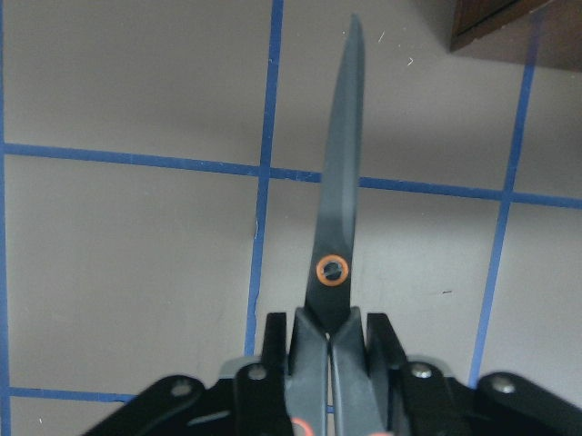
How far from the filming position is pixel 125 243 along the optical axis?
0.397 m

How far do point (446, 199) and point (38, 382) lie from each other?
1.435 feet

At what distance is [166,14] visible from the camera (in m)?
0.363

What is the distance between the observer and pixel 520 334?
0.440m

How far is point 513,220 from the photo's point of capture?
0.416 m

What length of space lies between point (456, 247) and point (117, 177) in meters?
0.327

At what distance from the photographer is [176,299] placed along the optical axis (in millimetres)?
410

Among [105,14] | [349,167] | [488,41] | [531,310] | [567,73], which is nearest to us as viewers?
[349,167]

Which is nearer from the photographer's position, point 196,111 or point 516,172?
point 196,111

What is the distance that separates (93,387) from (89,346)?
1.74 inches

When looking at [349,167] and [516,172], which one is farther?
[516,172]

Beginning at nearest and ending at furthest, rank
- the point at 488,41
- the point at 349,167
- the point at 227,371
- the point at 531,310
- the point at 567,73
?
the point at 227,371
the point at 349,167
the point at 488,41
the point at 567,73
the point at 531,310

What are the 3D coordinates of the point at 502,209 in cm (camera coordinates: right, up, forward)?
(19.9, 0.8, 41.3)

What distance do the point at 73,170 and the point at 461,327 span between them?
1.324 feet

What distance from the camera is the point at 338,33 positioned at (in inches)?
14.73

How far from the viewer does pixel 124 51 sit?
366 mm

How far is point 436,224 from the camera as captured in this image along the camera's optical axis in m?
0.412

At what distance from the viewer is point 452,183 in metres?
0.405

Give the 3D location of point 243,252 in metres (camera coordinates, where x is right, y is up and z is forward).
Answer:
(-0.053, -0.034, 0.406)

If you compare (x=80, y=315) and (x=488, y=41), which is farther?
(x=80, y=315)

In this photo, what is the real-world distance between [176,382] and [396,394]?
5.5 cm

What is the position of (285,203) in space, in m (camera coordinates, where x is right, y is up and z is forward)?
(-0.012, 0.014, 0.399)

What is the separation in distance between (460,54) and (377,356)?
13.22 inches
